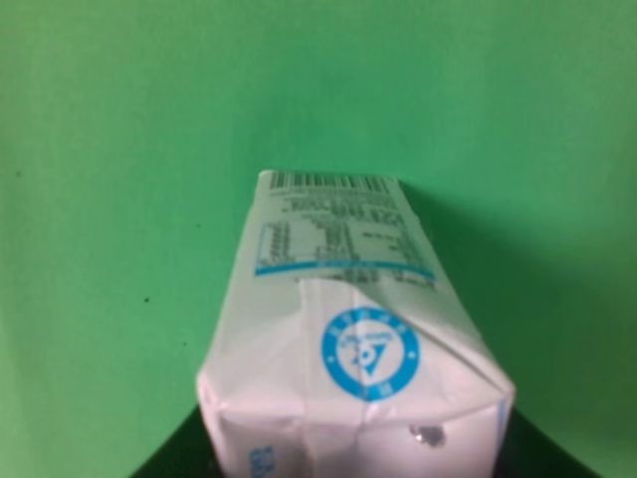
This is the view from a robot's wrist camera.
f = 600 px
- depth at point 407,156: 7 inches.
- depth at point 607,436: 8 inches.
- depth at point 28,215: 8 inches.
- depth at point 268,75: 7 inches.
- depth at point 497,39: 7 inches.
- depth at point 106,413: 8 inches.
